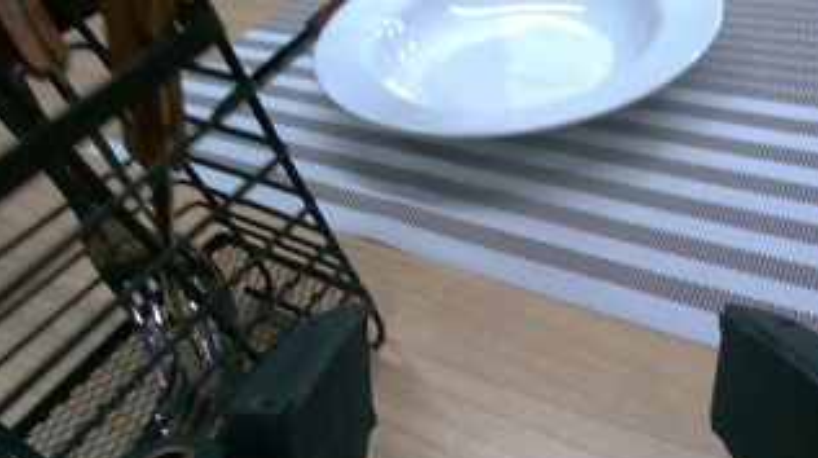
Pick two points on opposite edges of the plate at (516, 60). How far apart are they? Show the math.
Actual size: about 18.3 cm
Edge pixels: (314, 68), (687, 68)
Size in the image = 687 - 314 = 373 px
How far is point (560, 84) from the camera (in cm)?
29.8
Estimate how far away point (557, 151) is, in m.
0.275
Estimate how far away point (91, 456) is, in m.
0.212
